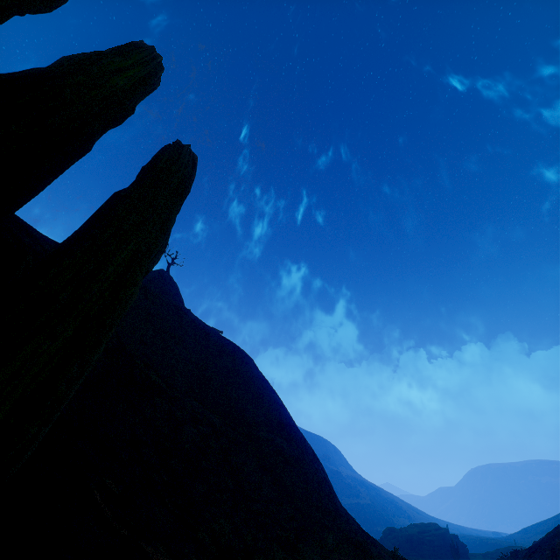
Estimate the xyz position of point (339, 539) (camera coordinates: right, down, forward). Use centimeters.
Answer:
(237, 1043, 1126)

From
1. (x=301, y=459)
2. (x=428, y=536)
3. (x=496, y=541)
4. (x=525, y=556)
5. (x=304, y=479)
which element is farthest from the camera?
(x=496, y=541)

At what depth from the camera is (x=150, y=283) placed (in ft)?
84.4

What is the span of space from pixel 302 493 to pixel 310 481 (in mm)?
1275

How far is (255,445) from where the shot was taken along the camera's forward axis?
13.5 m

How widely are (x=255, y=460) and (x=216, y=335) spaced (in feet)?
34.0

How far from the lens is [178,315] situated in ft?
58.3

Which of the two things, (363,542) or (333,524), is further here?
(333,524)

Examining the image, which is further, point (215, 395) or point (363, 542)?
point (215, 395)

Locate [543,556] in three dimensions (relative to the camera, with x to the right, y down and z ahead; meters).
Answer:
(16.59, 17.42, 17.61)

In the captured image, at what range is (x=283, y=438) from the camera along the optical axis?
16.1 m

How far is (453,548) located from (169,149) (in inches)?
2369

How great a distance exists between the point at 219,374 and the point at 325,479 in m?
8.59

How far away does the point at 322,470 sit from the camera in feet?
53.3

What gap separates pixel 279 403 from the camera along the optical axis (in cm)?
1977

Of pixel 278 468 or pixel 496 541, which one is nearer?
pixel 278 468

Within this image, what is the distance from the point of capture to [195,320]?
19.8 metres

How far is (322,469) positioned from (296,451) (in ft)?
7.92

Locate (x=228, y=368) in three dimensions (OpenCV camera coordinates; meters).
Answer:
(-3.50, 6.08, 19.17)

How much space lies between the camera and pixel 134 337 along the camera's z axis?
12734 millimetres

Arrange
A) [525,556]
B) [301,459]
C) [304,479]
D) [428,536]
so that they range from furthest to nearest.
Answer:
[428,536], [525,556], [301,459], [304,479]

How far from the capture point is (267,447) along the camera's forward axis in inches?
550

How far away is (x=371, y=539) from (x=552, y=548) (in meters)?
14.7
